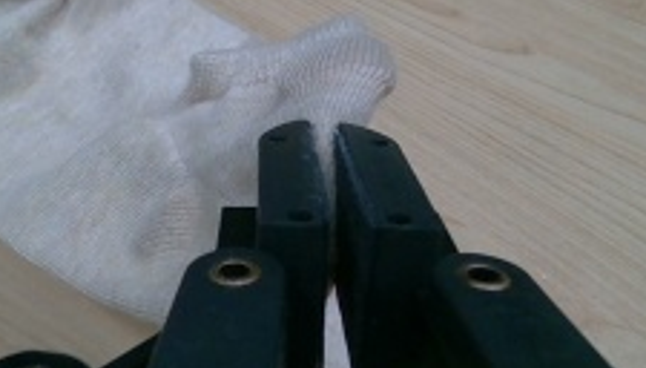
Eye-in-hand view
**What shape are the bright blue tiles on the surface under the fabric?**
No blue tiles; it's pale wood grain.

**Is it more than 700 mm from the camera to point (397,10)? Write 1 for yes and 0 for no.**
0

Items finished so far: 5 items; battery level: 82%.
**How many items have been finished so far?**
So far, 5 items have been finished.

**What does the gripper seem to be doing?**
Gripping a knitted fabric item

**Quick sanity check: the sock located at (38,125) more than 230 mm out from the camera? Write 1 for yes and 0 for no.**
0

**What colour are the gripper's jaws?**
The gripper's jaws are black.

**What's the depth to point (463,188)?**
About 212 mm.

